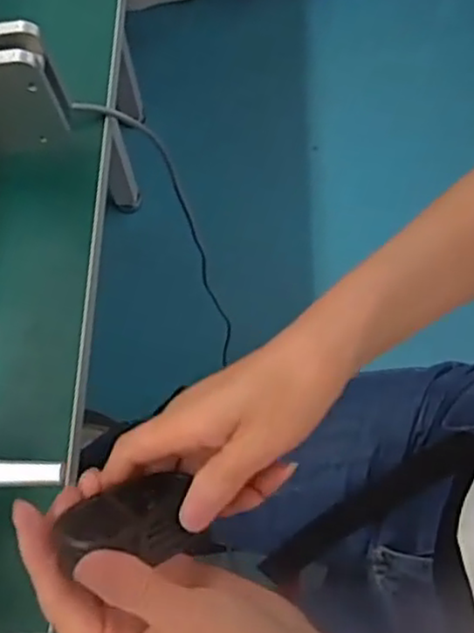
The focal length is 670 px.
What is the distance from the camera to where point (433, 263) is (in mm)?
369

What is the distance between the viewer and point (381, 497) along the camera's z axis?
535mm

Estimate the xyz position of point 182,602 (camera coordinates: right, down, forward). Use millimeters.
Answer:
(-22, 116, 282)

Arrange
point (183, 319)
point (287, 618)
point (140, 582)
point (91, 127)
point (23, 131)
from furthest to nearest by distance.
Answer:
1. point (183, 319)
2. point (91, 127)
3. point (23, 131)
4. point (287, 618)
5. point (140, 582)

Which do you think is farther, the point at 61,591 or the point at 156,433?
the point at 156,433

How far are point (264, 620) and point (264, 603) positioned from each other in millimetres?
13

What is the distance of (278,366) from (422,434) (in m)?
0.274

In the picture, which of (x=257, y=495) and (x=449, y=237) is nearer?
(x=257, y=495)

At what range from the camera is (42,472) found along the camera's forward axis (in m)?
0.248

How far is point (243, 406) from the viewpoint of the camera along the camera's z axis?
0.305 metres

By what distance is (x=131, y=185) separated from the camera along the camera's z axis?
1236 mm

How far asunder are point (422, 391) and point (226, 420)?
0.301 m

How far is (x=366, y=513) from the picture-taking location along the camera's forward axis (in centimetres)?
54.2

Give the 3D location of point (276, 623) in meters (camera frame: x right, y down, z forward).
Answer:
(0.017, 0.131, 0.298)

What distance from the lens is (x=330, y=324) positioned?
0.319 m

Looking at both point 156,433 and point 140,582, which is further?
point 156,433

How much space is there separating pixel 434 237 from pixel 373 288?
0.060m

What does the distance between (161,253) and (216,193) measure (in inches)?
8.98

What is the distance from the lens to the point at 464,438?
0.471 meters

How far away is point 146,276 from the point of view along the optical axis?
4.592 ft

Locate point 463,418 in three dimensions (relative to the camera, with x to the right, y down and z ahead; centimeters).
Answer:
(17.5, 7.8, 52.4)

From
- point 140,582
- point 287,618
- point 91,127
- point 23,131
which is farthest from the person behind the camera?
point 91,127

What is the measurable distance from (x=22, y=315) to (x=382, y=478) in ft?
0.984
